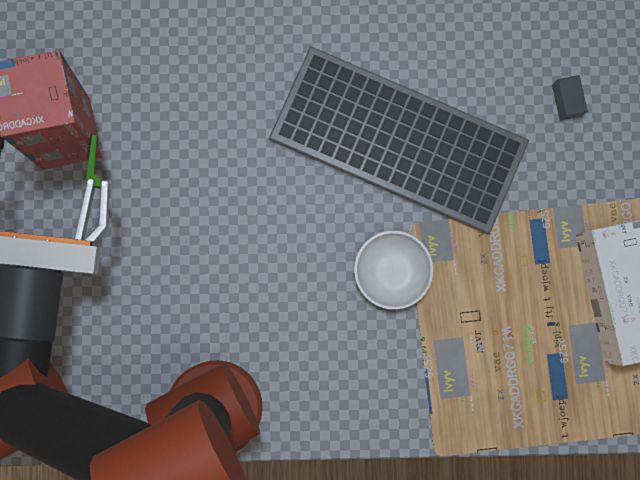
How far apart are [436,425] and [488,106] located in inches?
16.04

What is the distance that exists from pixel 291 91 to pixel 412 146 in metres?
0.167

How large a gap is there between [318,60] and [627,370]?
1.791 ft

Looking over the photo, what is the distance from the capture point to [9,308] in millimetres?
874

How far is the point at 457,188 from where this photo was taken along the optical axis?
42.03 inches

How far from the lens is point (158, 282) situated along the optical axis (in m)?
1.076

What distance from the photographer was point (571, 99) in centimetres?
106.8

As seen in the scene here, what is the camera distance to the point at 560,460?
1979mm

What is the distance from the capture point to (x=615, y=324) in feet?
3.298

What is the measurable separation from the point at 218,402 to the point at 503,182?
45.0 cm

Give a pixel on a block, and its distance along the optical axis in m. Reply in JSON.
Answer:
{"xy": [569, 97], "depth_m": 1.069}

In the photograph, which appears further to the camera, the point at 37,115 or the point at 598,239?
the point at 598,239

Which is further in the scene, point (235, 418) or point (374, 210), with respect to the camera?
point (374, 210)

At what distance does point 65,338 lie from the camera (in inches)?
42.12

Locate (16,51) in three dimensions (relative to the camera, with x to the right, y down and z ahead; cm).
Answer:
(-38.9, -24.2, 110.1)

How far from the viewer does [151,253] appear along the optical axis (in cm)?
107.9

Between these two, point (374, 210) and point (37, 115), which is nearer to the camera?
point (37, 115)

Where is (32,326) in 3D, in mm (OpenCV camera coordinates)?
(-294, 89, 879)

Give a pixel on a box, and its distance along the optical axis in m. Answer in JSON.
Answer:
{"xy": [45, 110], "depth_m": 0.834}
